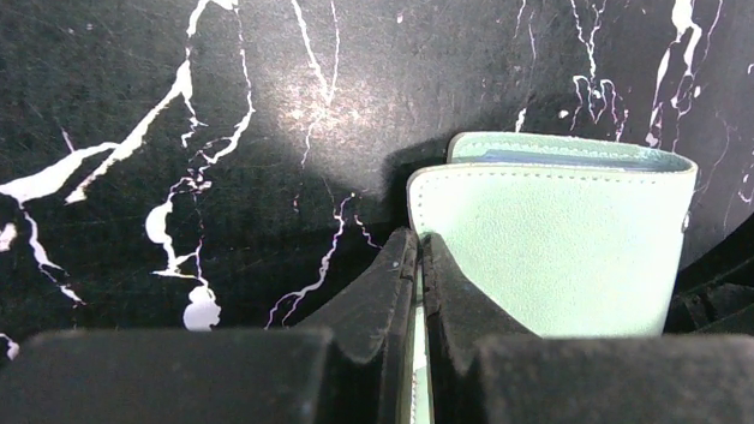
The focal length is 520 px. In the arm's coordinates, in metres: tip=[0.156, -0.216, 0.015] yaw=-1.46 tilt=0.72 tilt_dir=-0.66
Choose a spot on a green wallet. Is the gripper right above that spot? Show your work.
Green wallet: at (556, 212)
Going straight down, the gripper lands at: (409, 236)
Gap right in the image ≈ 0.030 m
Gap up in the image ≈ 0.012 m
Image right, in the arm's axes = (cos(yaw), sin(yaw)) = (cos(-1.46), sin(-1.46)) = (0.111, -0.994)
Image up, in the arm's axes = (-sin(yaw), cos(yaw)) = (0.994, 0.111)
Move = gap right · image right + gap up · image up = 0.030 · (0.111, -0.994) + 0.012 · (0.994, 0.111) = (0.015, -0.028) m
Target = tip + move = (0.156, -0.216) + (0.015, -0.028) = (0.171, -0.244) m
Distance to move = √(0.015² + (-0.028)²) = 0.032 m
Lined up (within 0.02 m)? 0.032 ≥ 0.02, so no
